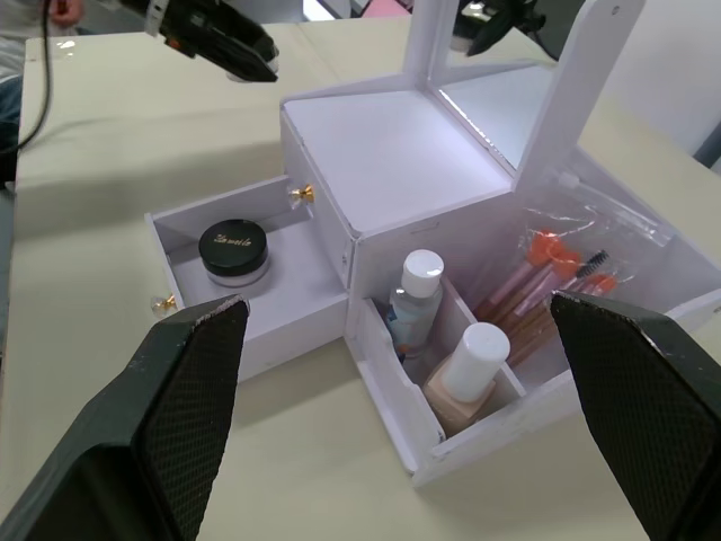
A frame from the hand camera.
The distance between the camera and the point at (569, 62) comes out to 22.0 cm.
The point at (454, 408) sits 24.5 cm from the camera.
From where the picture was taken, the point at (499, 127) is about 33.9 cm away.
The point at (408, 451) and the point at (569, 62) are 24.2 cm apart.
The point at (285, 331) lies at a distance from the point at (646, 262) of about 23.9 cm.
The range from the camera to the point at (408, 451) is 28.5 cm.
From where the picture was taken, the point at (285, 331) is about 29.6 cm away.
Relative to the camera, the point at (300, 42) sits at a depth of 69.6 cm.
